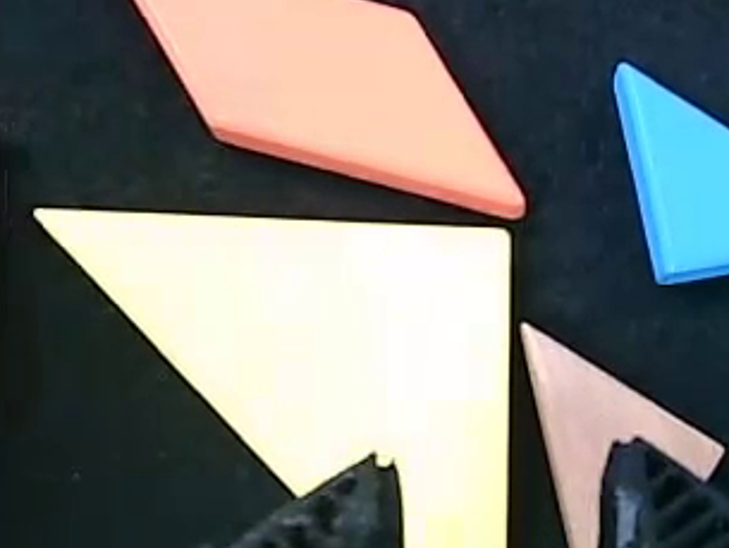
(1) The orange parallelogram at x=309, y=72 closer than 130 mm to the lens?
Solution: no
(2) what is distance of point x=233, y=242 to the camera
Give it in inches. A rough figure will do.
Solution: Point x=233, y=242 appears at a camera distance of 6 in.
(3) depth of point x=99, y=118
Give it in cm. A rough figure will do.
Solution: Relative to the camera, point x=99, y=118 sits at a depth of 18 cm.
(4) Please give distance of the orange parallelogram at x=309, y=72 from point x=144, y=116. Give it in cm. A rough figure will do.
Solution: A straight line from the orange parallelogram at x=309, y=72 to point x=144, y=116 would be 3 cm long.
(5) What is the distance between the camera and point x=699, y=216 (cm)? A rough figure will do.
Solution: Measured from the camera, point x=699, y=216 is 16 cm away.
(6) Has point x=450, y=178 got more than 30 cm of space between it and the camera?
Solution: no
